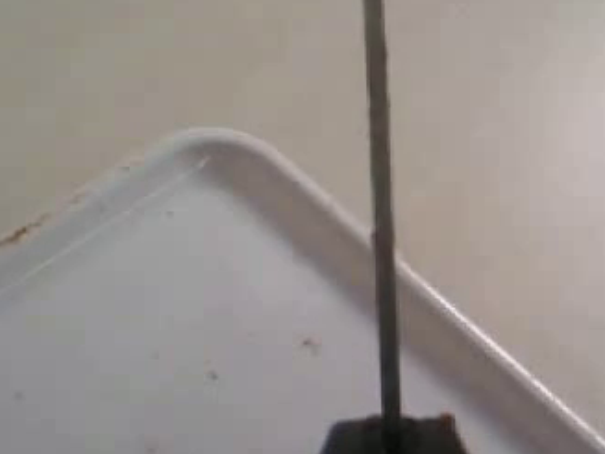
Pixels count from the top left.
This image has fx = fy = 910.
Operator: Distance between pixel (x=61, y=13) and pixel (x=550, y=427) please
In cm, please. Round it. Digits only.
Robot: 23
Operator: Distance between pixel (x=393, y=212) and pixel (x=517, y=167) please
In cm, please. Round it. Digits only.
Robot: 6
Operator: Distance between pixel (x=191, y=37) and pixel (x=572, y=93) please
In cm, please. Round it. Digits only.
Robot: 16
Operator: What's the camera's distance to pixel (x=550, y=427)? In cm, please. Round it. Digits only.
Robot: 29
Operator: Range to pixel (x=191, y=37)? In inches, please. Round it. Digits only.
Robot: 14
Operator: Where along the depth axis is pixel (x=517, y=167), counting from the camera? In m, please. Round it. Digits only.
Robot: 0.35
